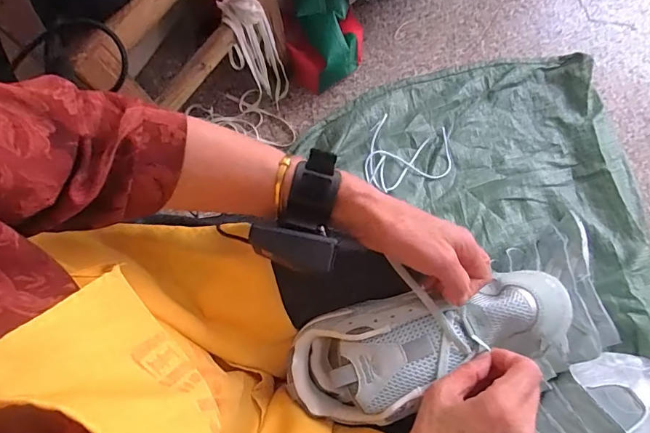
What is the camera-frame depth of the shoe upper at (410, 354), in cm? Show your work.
Edges: (289, 390), (560, 281)
Physical span across the line of sight ≈ 26.8 cm
Apparent span = sqrt((560 - 289)^2 + (390 - 281)^2) = 292 px
Focal length ≈ 410 px
Distance from the camera = focal length * physical span / apparent span = 410 * 26.8 / 292 = 37.6 cm
